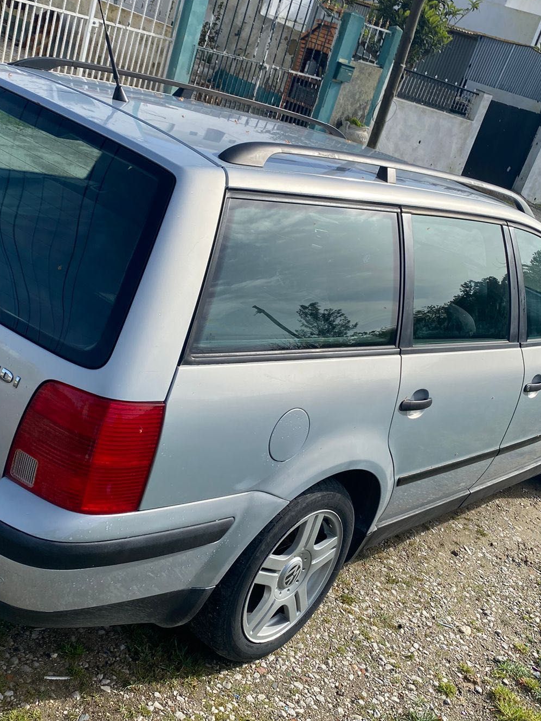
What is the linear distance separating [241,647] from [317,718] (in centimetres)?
38

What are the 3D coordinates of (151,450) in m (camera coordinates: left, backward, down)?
(0.32, -2.24, 0.24)

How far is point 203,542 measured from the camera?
2.50 m

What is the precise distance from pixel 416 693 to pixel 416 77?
1697cm

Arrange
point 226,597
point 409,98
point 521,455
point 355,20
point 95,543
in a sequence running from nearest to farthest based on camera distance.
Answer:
point 95,543 < point 226,597 < point 521,455 < point 355,20 < point 409,98

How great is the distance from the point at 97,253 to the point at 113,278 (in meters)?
0.09

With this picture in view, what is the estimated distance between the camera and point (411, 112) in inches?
718

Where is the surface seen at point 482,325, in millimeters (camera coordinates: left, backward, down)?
(-926, -3694, -152)

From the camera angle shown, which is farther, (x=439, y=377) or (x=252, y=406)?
(x=439, y=377)

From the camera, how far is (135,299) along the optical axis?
2198 millimetres

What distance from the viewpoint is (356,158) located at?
332 centimetres

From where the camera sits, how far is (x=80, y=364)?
7.07ft

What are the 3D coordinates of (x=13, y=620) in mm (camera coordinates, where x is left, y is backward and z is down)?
(707, -2325, 717)

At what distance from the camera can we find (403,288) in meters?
3.15

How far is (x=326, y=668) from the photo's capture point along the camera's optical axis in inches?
127

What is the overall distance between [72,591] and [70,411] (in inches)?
19.9

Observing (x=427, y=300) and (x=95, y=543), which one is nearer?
(x=95, y=543)

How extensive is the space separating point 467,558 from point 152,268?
2.88m

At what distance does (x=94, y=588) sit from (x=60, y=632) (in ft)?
2.36

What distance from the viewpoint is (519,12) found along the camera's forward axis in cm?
3109

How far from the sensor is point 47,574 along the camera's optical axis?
7.24ft

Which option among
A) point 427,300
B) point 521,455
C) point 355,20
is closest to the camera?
point 427,300
